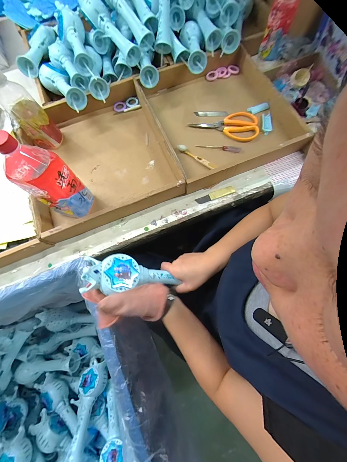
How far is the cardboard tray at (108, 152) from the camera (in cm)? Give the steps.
Edges: (31, 208), (174, 152)
Real size ≈ 40.4 cm
Size in pixels = √((174 − 31)² + (208 − 152)²) = 154 px
Focal length ≈ 190 px
Distance = focal length × real size / size in pixels = 190 × 40.4 / 154 = 49.8 cm
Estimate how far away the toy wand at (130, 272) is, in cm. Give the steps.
Edges: (79, 291), (179, 280)
Real size ≈ 19.3 cm
Size in pixels = √((179 − 79)² + (291 − 280)²) = 101 px
Distance = focal length × real size / size in pixels = 190 × 19.3 / 101 = 36.3 cm
